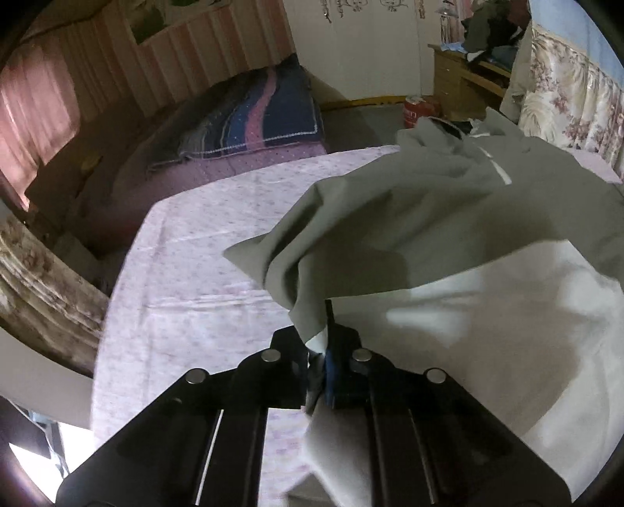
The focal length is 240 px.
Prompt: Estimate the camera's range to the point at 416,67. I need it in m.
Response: 1.72

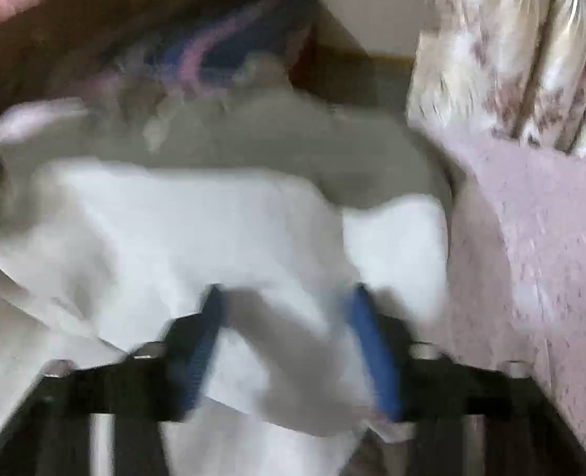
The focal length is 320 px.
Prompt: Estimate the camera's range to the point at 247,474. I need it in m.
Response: 0.12

